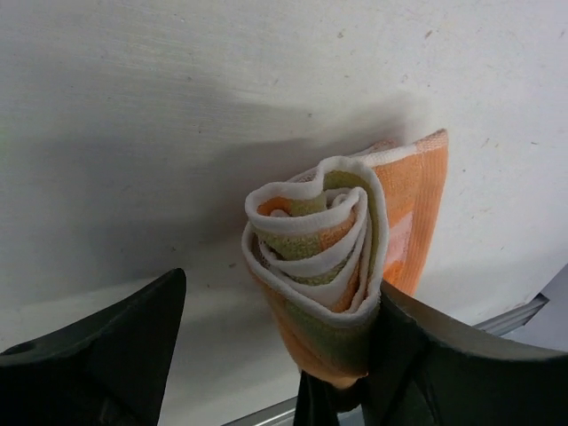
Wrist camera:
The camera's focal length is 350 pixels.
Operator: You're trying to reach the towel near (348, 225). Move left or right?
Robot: Right
